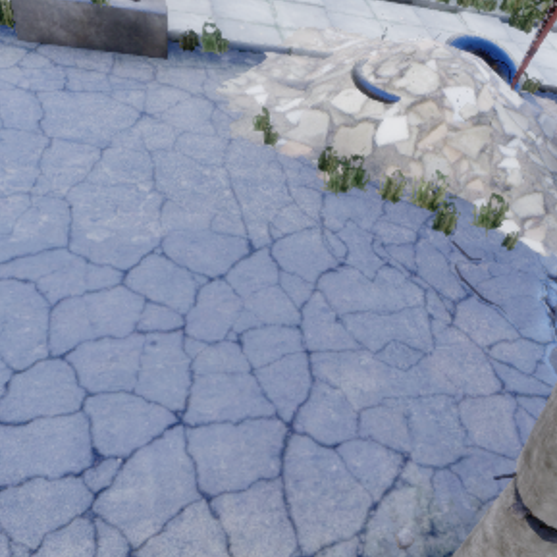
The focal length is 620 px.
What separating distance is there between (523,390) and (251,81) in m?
5.78

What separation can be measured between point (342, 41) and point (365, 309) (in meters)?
6.18

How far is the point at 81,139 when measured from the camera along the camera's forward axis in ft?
24.8

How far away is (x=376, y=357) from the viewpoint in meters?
5.65

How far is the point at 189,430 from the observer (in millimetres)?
4873

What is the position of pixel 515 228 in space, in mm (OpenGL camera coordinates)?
(3007, 626, -7450)

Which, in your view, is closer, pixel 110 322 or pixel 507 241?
pixel 110 322

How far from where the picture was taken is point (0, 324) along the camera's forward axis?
5466 mm

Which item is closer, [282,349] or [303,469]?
[303,469]

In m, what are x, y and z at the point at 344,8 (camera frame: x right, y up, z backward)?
(1.34, 4.89, -11.96)

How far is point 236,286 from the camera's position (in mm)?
6130

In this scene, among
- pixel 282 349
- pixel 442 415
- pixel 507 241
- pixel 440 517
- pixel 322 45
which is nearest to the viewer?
pixel 440 517

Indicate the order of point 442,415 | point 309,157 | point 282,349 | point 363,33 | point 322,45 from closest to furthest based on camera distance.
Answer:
point 442,415 → point 282,349 → point 309,157 → point 322,45 → point 363,33

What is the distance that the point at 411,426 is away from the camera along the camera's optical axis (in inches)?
200

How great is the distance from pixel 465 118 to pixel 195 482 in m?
5.73

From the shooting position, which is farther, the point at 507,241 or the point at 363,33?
the point at 363,33

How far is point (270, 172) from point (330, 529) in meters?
4.51

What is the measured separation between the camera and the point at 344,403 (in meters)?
5.21

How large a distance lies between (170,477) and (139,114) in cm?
495

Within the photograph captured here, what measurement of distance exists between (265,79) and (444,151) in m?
2.85

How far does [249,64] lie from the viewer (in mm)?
9608

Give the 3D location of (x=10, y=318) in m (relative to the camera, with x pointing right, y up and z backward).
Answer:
(-2.08, -0.37, -5.52)

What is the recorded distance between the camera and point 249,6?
11168mm
